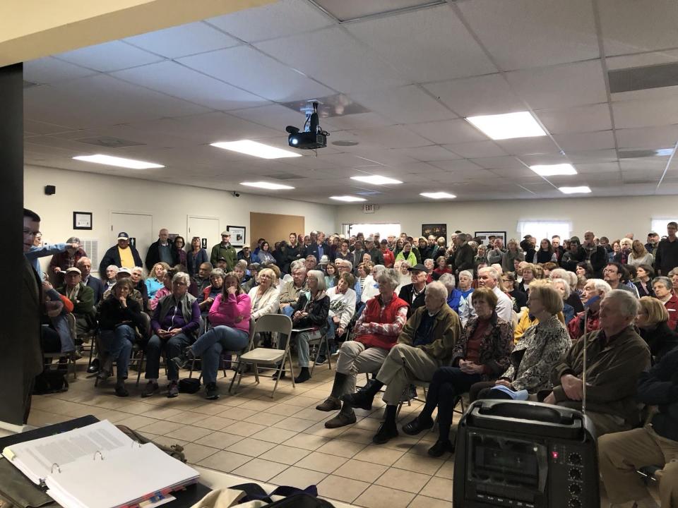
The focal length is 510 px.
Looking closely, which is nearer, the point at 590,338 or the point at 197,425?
the point at 590,338

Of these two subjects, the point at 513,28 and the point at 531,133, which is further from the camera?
the point at 531,133

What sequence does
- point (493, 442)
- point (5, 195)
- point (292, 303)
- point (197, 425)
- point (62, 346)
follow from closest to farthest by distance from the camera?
point (493, 442)
point (5, 195)
point (197, 425)
point (62, 346)
point (292, 303)

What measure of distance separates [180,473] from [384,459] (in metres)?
2.48

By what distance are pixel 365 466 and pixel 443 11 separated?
2989 millimetres

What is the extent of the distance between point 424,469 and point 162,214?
897 cm

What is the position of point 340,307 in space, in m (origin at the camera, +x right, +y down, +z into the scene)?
(0.01, 0.68, 6.50)

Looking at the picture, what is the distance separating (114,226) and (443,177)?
6538 mm

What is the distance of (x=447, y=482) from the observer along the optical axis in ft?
11.0

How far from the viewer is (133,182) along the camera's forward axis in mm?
10312

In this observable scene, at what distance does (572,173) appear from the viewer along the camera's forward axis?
9.30 m

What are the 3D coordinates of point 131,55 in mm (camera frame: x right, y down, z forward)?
(-1462, -1402, 3584)

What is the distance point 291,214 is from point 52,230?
7.31m

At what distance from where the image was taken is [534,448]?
4.89ft

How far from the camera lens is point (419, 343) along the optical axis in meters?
4.39

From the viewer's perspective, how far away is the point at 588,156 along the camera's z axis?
24.4 feet

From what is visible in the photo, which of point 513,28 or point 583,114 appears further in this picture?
point 583,114

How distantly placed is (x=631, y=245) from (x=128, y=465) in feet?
32.5

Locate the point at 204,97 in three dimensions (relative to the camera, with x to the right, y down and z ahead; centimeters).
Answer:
(-122, -142, 461)

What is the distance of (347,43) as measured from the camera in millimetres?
3318

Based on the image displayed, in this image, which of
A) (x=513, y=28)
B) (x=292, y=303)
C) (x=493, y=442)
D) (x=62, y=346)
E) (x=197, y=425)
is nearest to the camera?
(x=493, y=442)

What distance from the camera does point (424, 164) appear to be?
27.5ft

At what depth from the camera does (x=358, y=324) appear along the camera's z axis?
15.9 ft
